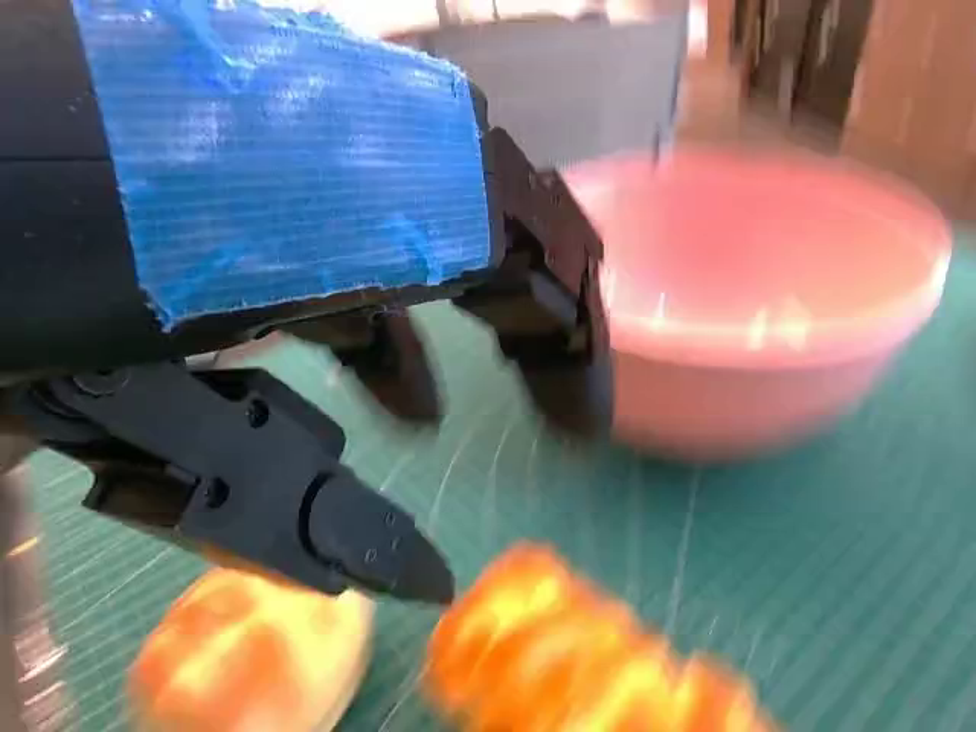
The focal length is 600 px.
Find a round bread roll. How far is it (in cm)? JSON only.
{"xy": [249, 654], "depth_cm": 18.8}
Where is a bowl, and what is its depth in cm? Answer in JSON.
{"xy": [770, 278], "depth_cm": 34.5}
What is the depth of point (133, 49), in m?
0.052
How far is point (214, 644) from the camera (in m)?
0.190
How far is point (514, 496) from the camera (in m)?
0.289
